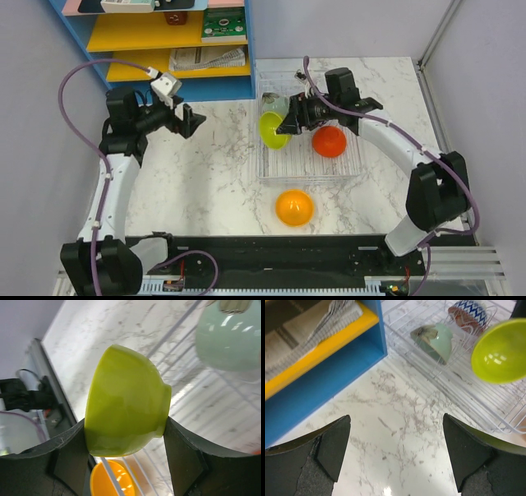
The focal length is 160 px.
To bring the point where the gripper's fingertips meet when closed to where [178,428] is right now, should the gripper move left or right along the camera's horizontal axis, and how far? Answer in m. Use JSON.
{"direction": "right", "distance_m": 0.036}

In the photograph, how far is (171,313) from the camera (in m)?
0.331

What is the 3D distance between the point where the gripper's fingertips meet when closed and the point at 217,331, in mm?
136

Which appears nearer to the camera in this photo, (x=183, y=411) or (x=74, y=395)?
(x=183, y=411)

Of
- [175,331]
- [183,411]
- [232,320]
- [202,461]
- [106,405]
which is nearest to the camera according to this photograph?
[202,461]

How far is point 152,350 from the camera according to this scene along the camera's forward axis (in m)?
0.348

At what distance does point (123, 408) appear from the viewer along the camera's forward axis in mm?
111

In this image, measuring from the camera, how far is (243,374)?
252mm

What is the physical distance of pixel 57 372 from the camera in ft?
1.817

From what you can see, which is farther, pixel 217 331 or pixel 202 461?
pixel 217 331

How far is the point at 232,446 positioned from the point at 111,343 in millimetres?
349

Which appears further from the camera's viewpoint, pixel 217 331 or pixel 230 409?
pixel 230 409

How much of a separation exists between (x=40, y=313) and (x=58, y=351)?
0.650 ft

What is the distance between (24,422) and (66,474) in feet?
2.292

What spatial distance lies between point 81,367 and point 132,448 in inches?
16.13

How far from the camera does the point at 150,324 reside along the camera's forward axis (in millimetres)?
357

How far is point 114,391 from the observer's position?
112mm

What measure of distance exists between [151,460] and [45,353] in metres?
0.565

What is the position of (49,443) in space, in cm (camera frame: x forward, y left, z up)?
(8.7, 4.4, -2.5)

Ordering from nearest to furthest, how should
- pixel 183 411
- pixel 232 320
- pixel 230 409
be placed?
pixel 232 320
pixel 230 409
pixel 183 411

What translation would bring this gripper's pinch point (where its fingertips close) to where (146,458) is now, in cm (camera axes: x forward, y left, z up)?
(18.6, -3.6, -10.5)

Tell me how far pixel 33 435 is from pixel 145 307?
1.907 ft

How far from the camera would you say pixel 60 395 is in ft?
1.697

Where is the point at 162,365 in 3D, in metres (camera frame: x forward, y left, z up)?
(0.333, -0.067, 0.068)

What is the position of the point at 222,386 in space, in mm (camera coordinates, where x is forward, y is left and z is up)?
(267, -156, 20)

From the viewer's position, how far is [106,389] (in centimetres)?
11.1

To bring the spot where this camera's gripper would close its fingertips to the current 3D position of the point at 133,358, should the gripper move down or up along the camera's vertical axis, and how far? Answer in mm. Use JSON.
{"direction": "up", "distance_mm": 52}
